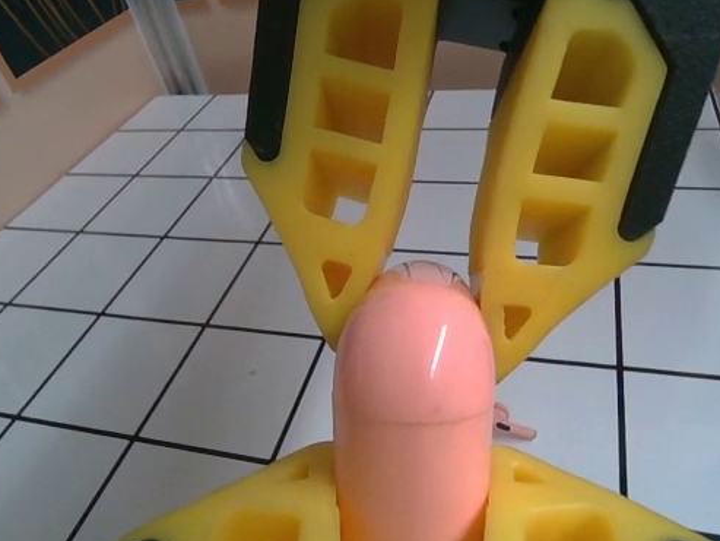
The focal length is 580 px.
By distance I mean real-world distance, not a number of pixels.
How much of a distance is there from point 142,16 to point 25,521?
65.2 centimetres

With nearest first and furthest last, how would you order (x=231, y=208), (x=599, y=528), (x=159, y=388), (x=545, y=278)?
(x=599, y=528) → (x=545, y=278) → (x=159, y=388) → (x=231, y=208)

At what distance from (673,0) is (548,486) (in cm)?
6.9

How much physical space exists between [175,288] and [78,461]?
0.16 metres

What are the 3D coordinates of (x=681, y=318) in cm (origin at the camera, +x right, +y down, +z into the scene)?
(21.5, 3.2, 37.3)

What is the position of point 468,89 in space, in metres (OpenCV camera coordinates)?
(0.128, -0.212, 0.672)

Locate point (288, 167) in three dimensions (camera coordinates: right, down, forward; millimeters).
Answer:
(-11, -16, 91)

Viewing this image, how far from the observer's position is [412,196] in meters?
0.53

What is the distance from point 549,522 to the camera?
0.07 metres

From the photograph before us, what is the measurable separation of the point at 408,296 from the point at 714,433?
316 mm

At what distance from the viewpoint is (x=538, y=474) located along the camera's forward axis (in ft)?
0.25

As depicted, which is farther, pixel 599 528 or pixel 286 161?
pixel 286 161

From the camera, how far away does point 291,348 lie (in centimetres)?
41.9

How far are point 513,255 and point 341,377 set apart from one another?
0.116 feet

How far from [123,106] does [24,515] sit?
560mm

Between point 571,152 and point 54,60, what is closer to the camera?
point 571,152

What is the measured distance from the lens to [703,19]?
0.08 meters

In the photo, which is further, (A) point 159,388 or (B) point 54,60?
(B) point 54,60

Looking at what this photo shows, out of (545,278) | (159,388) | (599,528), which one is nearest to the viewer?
(599,528)

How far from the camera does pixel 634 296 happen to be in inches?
15.52

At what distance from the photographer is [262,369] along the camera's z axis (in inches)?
16.15

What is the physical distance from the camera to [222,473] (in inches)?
13.93

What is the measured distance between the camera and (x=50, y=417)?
0.41 meters
